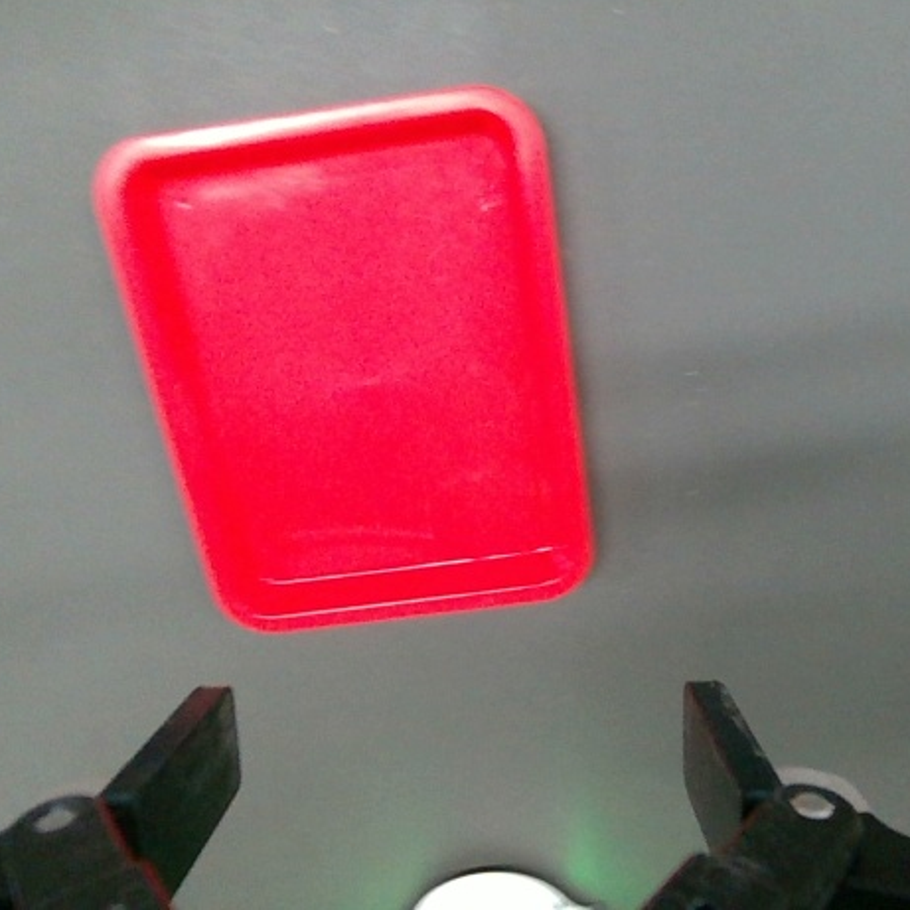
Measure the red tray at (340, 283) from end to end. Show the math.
True span ≈ 33.8 cm
Opposite edges: (311, 113), (389, 617)
Span in the image = √((389 - 311)² + (617 - 113)²) = 510 px
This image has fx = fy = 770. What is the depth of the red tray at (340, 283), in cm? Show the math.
Distance = focal length × true span / span in the image = 770 × 33.8 / 510 = 51.0 cm
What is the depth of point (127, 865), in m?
0.09
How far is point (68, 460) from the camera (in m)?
0.53
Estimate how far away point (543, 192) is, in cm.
45.6
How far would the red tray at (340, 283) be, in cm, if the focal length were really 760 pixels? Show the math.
Distance = focal length × true span / span in the image = 760 × 33.8 / 510 = 50.4 cm
